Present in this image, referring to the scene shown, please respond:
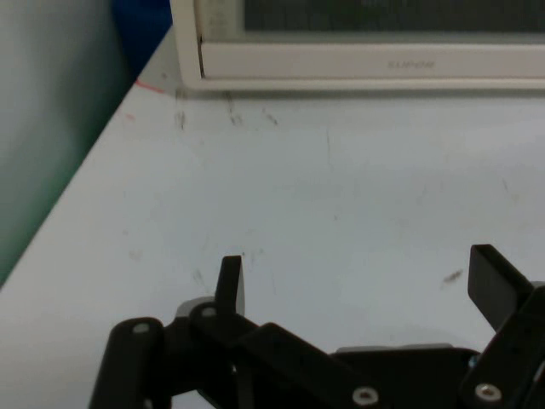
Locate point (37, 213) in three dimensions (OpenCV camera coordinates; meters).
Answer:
(-0.316, 0.013, 0.695)

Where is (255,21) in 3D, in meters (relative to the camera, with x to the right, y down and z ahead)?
(-0.016, -0.158, 0.449)

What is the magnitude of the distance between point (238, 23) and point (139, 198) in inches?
7.18

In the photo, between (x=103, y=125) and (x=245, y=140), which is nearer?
(x=245, y=140)

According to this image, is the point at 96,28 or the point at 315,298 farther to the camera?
the point at 96,28

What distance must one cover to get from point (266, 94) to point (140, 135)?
0.138 metres

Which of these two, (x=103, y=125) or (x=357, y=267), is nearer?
(x=357, y=267)

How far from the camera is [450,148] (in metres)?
0.525

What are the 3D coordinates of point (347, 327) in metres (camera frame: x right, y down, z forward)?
(0.062, 0.103, 0.431)

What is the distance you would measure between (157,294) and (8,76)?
0.326 meters

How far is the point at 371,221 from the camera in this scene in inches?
18.84

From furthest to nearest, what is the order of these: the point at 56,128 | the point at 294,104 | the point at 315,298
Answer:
the point at 56,128
the point at 294,104
the point at 315,298

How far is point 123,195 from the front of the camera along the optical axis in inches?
19.02

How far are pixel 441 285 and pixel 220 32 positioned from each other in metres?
0.294

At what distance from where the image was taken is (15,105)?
0.602 m

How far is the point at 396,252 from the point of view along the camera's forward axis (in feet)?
1.524

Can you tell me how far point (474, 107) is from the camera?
0.555 metres

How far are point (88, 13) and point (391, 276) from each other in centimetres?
52.6

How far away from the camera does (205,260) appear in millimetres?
454

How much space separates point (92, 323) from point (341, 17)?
337 millimetres

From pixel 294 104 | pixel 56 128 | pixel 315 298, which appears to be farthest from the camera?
pixel 56 128

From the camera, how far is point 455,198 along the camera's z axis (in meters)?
0.495

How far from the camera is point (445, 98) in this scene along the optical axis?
560mm
